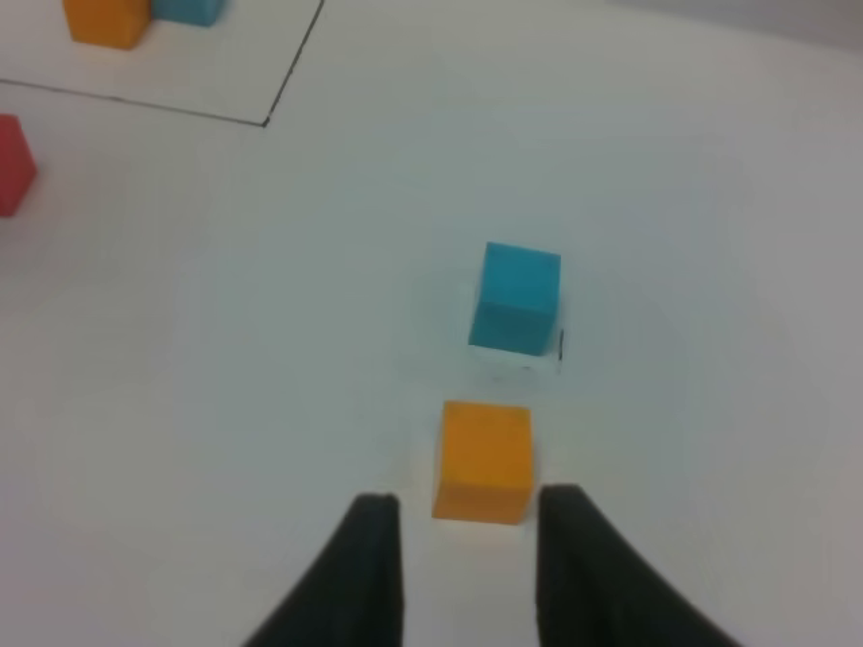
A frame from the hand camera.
**Question:** From the wrist camera view, is the orange cube seen at <484, 463> on the gripper's left side? Write 1 for yes and 0 for no.
**Answer:** 0

**Question:** To grab the blue cube seen at <515, 301>, do I steer left or right?
**Answer:** right

**Question:** how far in front of the tool tip is the blue cube seen at <515, 301>, along the approach
Report lengths in mm.
**Answer:** 282

**Question:** Distance from the jaw tips to the orange cube seen at <484, 463> along the approach axis? Report lengths in mm.
**Answer:** 200

